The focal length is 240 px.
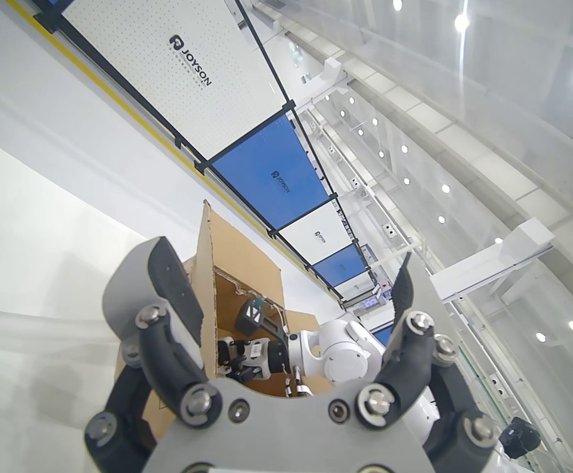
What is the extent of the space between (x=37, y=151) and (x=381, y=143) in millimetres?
10482

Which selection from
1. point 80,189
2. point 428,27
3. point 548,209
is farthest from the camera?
point 428,27

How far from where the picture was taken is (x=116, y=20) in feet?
4.959

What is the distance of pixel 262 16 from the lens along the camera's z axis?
9168 millimetres

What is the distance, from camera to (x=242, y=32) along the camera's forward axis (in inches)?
69.05

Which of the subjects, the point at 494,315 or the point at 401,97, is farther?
the point at 401,97

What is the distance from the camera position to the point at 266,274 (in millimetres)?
583

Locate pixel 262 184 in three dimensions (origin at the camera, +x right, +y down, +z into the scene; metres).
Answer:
(-0.288, -0.617, 2.866)

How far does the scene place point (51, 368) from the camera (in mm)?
272

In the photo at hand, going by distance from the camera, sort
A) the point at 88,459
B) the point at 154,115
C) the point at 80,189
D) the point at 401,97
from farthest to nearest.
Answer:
the point at 401,97 > the point at 154,115 > the point at 80,189 > the point at 88,459

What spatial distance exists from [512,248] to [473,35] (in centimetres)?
543.8

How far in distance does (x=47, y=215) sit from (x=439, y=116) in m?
10.176

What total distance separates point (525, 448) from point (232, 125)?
330.3 centimetres

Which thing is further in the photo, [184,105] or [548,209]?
[548,209]

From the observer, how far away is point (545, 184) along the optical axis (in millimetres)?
5527

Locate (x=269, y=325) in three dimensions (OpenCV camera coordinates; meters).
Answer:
(-0.028, 0.150, 0.393)

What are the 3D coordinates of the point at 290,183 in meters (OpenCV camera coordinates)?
(0.059, -0.651, 2.968)

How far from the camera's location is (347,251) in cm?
450.0

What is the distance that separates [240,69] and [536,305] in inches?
366.36

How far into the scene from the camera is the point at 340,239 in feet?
13.587

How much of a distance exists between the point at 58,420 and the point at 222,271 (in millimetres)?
281

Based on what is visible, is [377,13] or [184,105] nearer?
[184,105]

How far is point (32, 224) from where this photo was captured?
1.102 feet
